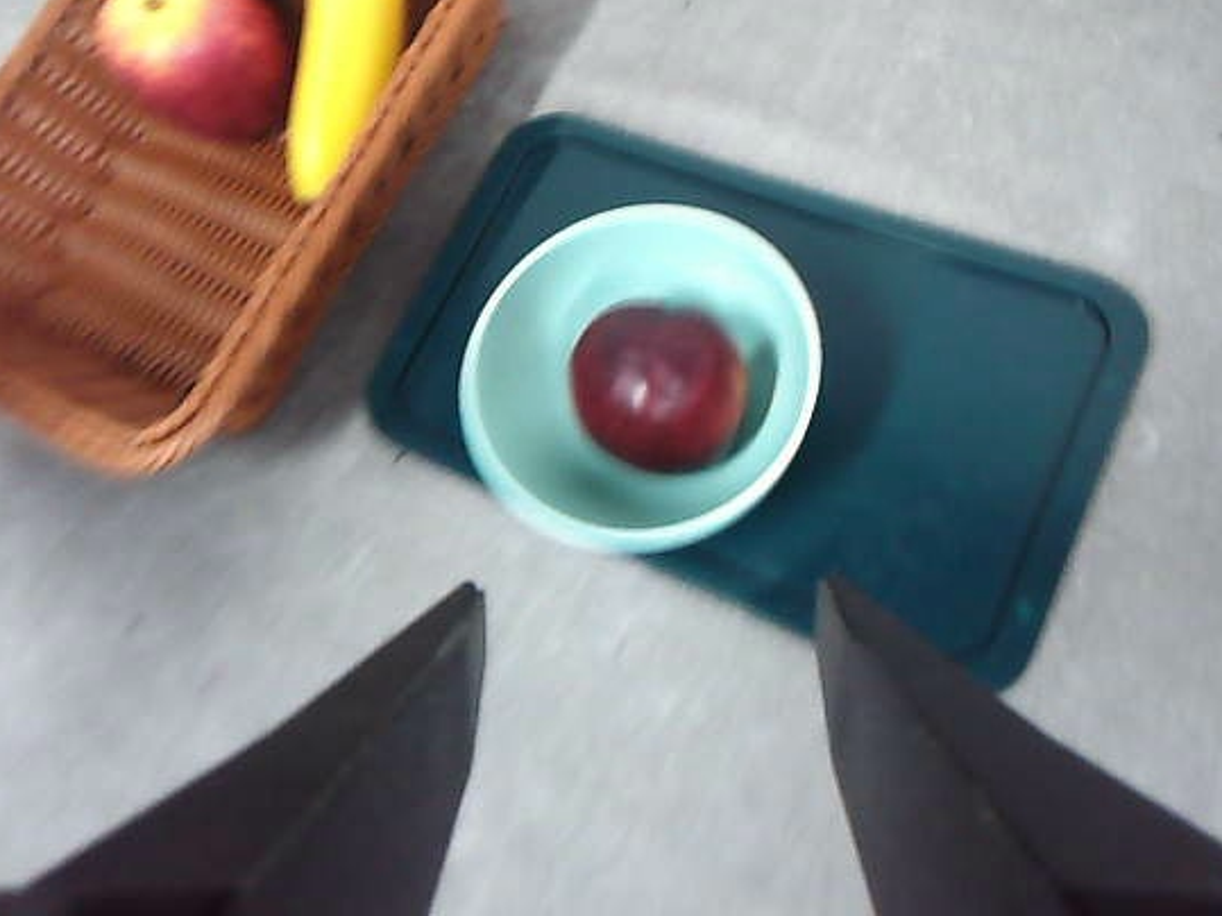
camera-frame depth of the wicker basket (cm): 45.9
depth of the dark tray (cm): 35.8
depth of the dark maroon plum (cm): 33.1
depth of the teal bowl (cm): 36.8
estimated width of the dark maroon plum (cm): 5.8
